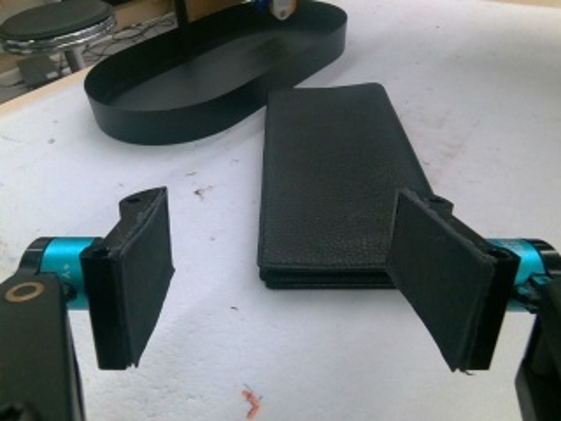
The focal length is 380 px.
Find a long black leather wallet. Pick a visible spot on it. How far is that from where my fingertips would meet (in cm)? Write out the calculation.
Where the fingertips would meet: pixel (281, 217), depth ≈ 11.2 cm
Long black leather wallet: pixel (339, 153), depth ≈ 24.2 cm
Forward = object depth - fingertip depth = 24.2 - 11.2 = 13.0 cm
Right of the fingertips ≈ 4.8 cm
Down from the fingertips ≈ -3.8 cm
Straight-line distance = sqrt(forward^2 + right^2 + down^2) = sqrt(13.0^2 + 4.8^2 + (-3.8)^2) = 14.4 cm
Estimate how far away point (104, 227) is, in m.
0.24
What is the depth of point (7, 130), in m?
0.34
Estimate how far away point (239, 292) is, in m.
0.19
